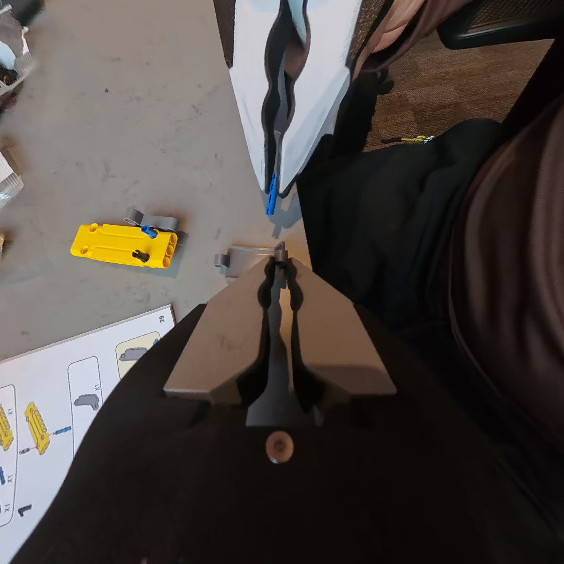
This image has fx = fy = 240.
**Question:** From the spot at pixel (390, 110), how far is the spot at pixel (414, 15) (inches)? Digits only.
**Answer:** 41

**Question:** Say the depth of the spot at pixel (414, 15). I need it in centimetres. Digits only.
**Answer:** 17

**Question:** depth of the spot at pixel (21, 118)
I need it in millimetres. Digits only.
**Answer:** 198

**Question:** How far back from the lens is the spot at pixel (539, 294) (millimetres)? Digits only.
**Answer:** 159

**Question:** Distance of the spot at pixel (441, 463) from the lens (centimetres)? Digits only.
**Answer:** 5

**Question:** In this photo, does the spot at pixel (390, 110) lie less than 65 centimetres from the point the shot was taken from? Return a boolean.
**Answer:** false

